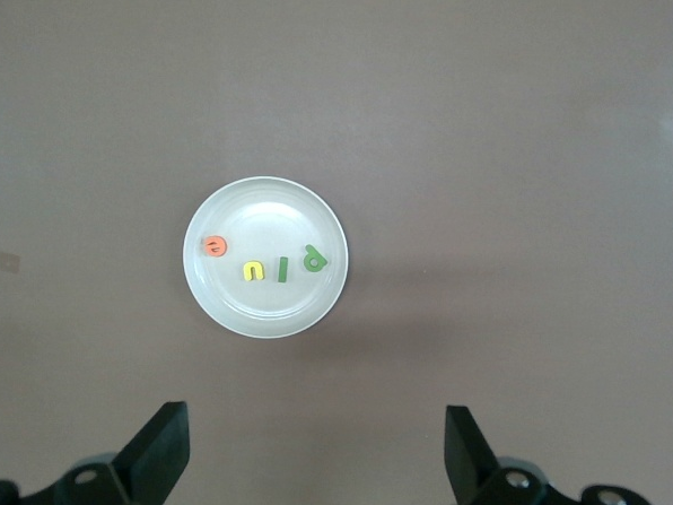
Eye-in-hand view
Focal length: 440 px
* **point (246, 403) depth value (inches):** 22.8
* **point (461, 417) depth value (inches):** 5.3
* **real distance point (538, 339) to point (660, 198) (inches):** 9.3
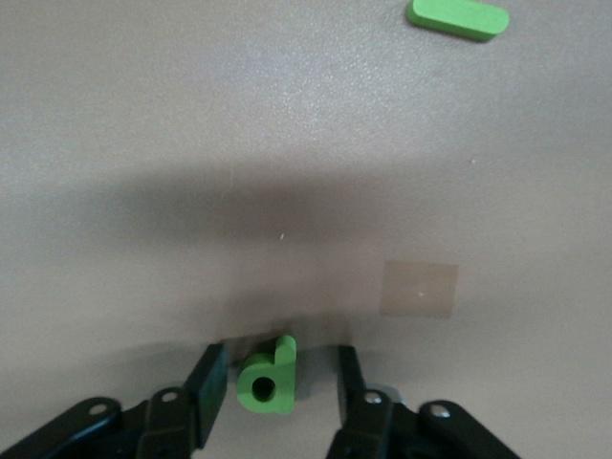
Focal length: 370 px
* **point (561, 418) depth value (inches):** 6.4
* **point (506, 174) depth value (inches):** 5.5
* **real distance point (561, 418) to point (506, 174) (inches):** 4.5
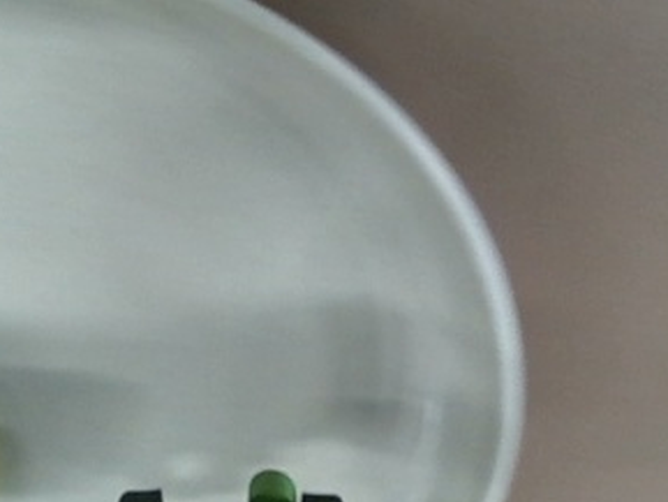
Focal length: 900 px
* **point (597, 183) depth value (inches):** 7.2
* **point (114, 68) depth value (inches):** 6.0
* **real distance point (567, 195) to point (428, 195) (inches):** 1.7
